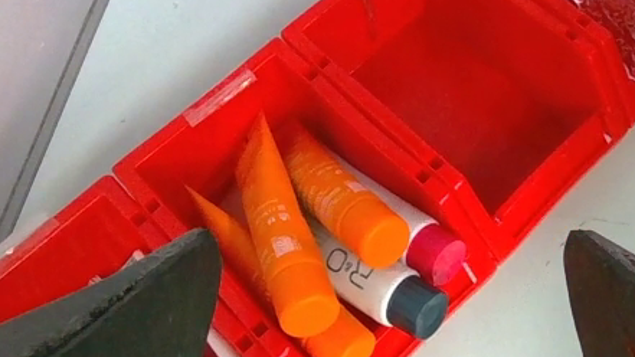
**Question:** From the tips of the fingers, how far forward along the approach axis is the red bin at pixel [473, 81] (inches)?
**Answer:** 9.6 in.

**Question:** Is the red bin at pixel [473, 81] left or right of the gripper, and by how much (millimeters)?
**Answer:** Right by 56 mm.

